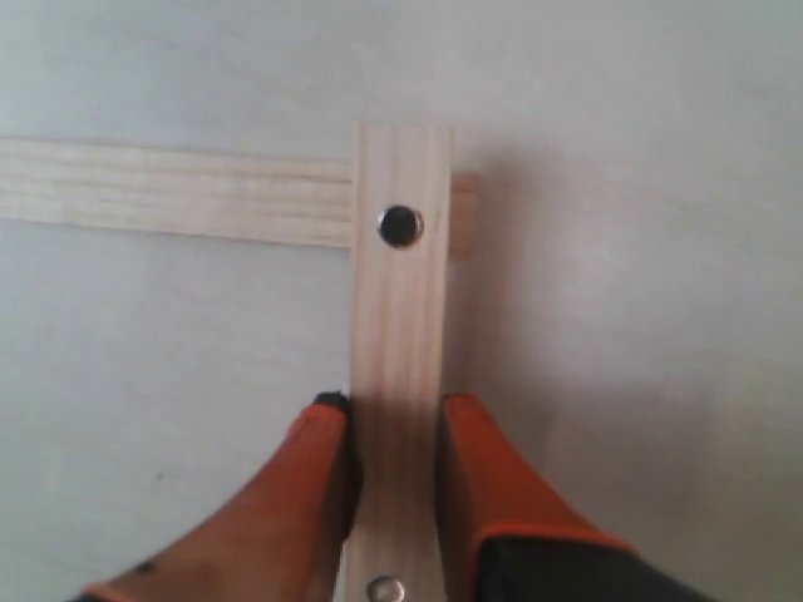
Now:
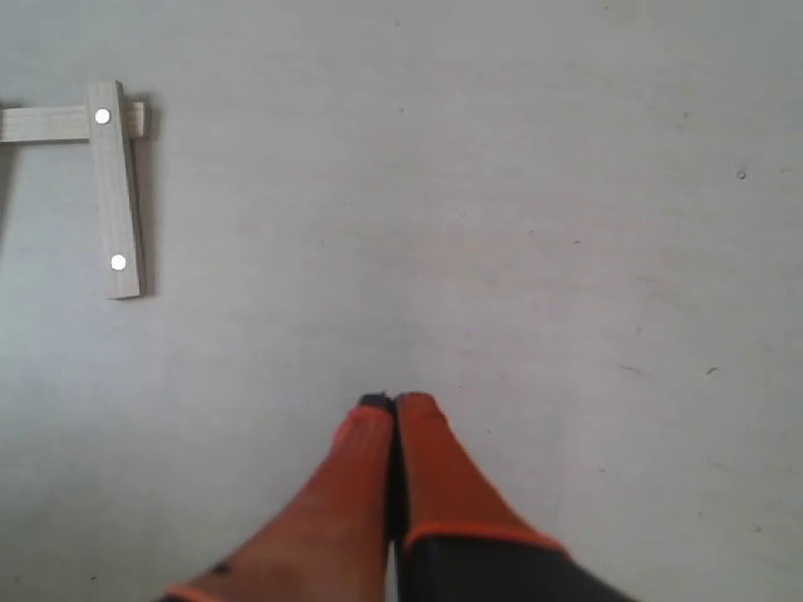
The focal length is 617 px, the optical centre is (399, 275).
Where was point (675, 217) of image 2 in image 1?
out of view
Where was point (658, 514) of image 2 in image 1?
out of view
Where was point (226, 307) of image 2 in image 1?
out of view
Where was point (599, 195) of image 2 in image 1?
out of view
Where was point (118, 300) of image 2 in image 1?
out of view
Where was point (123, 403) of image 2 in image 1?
out of view
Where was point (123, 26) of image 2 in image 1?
out of view
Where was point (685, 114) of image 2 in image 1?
out of view
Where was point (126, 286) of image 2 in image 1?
out of view
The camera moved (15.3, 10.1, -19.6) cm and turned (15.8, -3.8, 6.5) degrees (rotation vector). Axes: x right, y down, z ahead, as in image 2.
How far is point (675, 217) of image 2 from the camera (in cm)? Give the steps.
Same point in image 1: out of view, so can't triangulate
Depth ≈ 28.5 cm
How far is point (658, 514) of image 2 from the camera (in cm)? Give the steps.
Same point in image 1: out of view, so can't triangulate
Depth ≈ 27.0 cm
